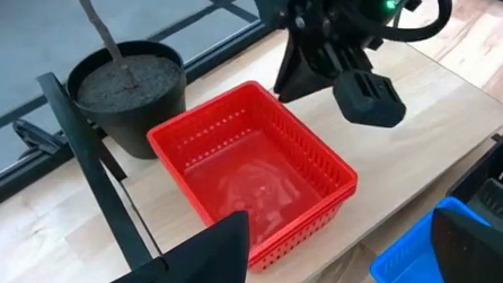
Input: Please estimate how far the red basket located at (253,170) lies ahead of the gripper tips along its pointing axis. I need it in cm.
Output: Depth-wise, along the approach, the red basket located at (253,170) lies in front of the fingers by 23.8 centimetres.
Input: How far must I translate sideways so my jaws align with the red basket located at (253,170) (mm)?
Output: Lining my fingers up with the red basket located at (253,170) takes a sideways move of 64 millimetres to the left.
